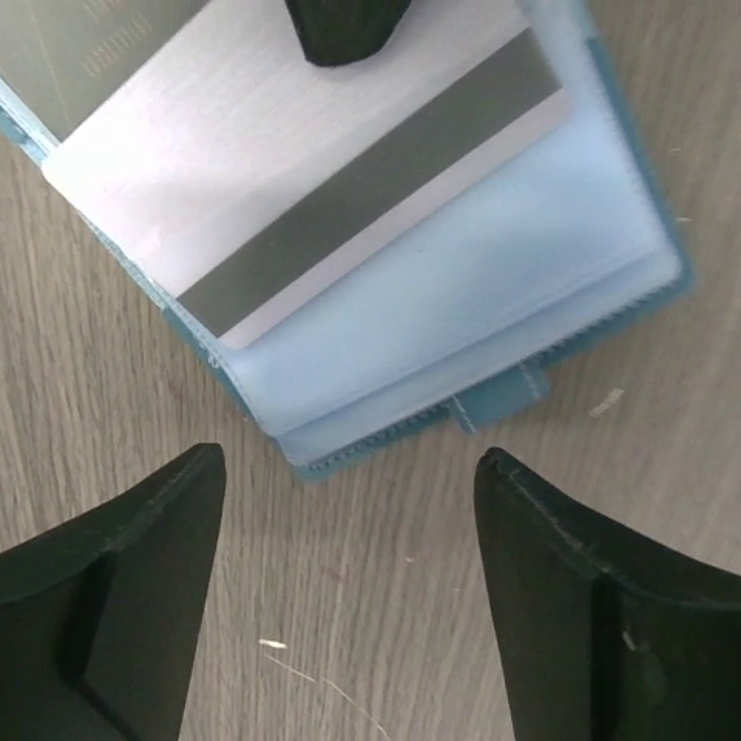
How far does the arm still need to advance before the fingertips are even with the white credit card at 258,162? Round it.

3 cm.

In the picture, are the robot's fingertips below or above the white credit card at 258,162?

Below.

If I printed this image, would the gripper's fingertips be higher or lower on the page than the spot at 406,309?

Lower.

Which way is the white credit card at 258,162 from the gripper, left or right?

Left.

